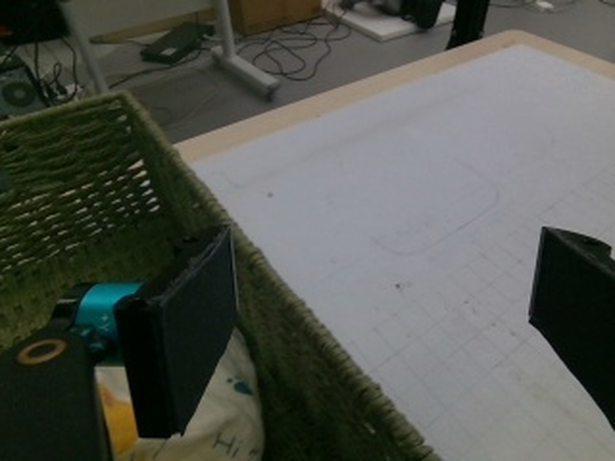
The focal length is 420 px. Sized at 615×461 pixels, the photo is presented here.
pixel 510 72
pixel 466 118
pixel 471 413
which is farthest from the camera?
pixel 510 72

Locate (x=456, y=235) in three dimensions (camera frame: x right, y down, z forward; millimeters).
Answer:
(130, 4, 354)

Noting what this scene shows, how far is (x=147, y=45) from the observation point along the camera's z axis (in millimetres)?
2230

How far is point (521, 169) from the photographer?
0.41 metres

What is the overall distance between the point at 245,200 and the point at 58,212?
146mm

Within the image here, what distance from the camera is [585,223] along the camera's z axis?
35.7 cm

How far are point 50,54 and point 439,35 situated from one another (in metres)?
1.99

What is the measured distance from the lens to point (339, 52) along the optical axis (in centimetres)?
212.9

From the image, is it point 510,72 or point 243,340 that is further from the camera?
point 510,72

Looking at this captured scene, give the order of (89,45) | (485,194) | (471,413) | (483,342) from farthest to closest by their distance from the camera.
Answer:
(89,45)
(485,194)
(483,342)
(471,413)

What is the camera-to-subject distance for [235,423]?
20.7cm

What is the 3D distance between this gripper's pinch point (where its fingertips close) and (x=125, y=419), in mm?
129

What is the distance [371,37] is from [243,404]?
2360mm

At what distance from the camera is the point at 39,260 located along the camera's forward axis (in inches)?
13.44

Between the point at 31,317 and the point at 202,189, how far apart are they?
0.18 m

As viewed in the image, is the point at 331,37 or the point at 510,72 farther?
the point at 331,37

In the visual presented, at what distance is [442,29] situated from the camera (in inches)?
90.61

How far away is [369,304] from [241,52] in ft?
6.93

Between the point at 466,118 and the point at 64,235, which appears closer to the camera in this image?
the point at 64,235

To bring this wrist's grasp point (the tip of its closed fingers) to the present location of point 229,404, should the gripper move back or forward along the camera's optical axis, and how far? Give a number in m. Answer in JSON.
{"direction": "forward", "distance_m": 0.101}

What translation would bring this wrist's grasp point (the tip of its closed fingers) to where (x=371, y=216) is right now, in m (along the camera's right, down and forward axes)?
(0.039, -0.020, 0.263)

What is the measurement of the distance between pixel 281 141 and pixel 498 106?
276 millimetres

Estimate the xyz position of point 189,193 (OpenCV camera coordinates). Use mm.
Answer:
(-66, -21, 242)

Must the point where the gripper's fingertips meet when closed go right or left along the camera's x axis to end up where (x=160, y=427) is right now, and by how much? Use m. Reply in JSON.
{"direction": "left", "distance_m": 0.043}

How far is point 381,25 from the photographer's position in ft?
7.49

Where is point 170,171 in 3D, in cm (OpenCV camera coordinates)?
(-8.4, -3.6, 26.5)

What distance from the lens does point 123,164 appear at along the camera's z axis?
1.097 feet
